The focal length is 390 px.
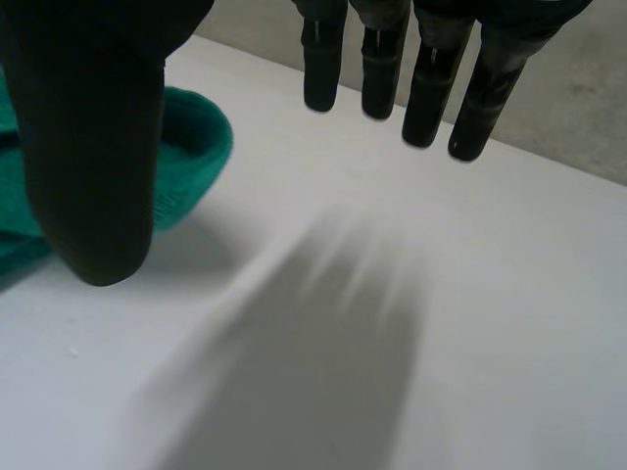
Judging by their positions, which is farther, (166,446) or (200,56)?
(200,56)

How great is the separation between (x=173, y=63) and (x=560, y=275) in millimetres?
618

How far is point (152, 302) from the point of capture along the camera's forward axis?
30.2 centimetres

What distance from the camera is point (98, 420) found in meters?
0.240

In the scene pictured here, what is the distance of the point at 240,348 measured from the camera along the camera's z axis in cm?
29.2

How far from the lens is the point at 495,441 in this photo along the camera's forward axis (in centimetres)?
27.6

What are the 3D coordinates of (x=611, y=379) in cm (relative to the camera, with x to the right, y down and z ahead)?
(26.1, 12.8, 33.1)

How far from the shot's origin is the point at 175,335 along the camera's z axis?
28.6 centimetres

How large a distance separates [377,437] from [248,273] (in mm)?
165

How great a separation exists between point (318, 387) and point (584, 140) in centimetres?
57.2

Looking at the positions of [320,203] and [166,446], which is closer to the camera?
[166,446]

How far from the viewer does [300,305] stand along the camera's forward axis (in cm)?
32.9

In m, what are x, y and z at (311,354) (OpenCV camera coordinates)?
(0.001, 0.095, 0.297)

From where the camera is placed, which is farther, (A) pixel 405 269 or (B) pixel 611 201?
(B) pixel 611 201

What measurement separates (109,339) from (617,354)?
0.434 meters

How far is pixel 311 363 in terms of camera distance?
0.291m

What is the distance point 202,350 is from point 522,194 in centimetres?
45.4

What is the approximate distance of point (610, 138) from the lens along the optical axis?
1.869ft

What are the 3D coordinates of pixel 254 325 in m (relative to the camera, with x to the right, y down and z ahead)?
(-0.044, 0.075, 0.307)

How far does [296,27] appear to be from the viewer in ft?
2.192

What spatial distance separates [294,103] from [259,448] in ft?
1.522

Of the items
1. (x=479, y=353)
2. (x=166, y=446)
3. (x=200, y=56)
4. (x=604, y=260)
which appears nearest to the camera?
(x=166, y=446)

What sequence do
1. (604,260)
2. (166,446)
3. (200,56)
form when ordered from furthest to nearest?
(200,56), (604,260), (166,446)
